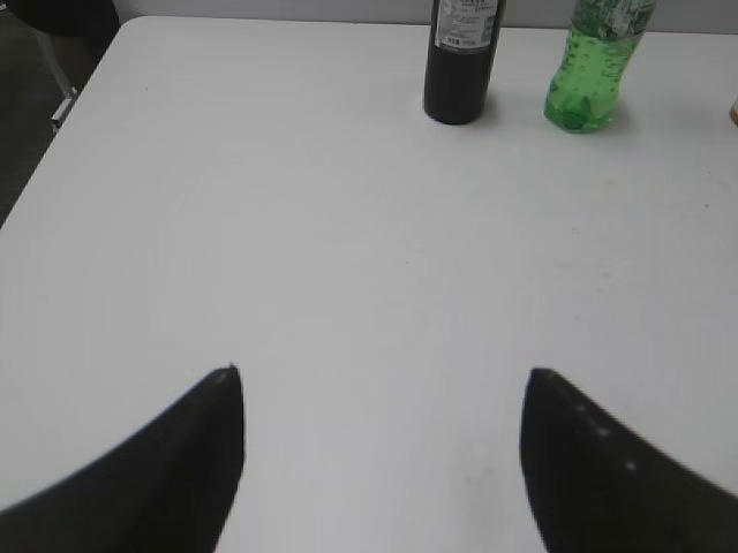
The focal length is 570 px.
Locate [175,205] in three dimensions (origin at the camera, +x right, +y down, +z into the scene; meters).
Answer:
(-0.155, -0.041, 0.457)

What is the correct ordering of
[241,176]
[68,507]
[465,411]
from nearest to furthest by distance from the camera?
[68,507] < [465,411] < [241,176]

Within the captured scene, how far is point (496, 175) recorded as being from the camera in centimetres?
49.3

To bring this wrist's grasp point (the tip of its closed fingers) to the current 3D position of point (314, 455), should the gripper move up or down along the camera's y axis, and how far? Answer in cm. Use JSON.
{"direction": "down", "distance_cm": 8.1}

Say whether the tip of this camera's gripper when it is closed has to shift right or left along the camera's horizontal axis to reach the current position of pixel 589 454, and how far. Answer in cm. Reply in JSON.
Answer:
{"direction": "right", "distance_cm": 3.1}

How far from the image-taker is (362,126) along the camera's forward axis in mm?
530

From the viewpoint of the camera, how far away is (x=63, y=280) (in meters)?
0.406

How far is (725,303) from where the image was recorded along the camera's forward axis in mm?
413

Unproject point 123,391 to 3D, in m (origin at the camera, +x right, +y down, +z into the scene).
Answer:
(-0.152, 0.083, 0.354)

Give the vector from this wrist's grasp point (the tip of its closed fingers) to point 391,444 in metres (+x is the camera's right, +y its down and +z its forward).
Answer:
(0.010, 0.076, 0.219)

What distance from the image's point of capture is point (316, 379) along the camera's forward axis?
0.364 metres

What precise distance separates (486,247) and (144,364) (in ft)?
0.845

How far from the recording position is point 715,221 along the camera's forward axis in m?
0.465

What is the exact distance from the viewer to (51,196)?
0.458 m

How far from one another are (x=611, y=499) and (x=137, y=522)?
2.49 inches

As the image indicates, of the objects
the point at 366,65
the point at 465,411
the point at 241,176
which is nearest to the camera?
the point at 465,411

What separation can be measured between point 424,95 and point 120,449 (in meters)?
0.496

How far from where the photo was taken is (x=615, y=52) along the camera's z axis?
468mm

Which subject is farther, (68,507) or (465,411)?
(465,411)

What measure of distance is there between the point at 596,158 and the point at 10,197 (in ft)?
4.980

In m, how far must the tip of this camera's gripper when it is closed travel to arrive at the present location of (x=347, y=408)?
0.240

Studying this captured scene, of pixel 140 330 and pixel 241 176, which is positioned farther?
pixel 241 176

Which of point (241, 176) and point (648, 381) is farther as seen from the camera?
point (241, 176)

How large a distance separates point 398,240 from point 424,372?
115 mm

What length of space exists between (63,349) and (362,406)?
0.197m

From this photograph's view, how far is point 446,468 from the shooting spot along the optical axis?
0.331m

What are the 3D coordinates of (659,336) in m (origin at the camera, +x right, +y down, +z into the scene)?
(0.199, 0.055, 0.393)
